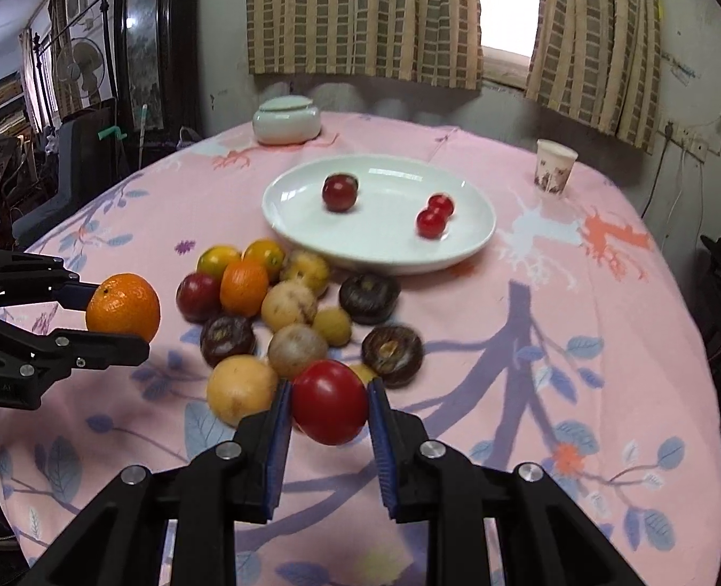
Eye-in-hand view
depth check: the point at [601, 320] vs the point at [315, 366], which is farther

The point at [601, 320]

Less than 90 millimeters between the lens and the point at [98, 412]?

No

What's the range from the camera to the point at [354, 401], in millimetres?

110 millimeters

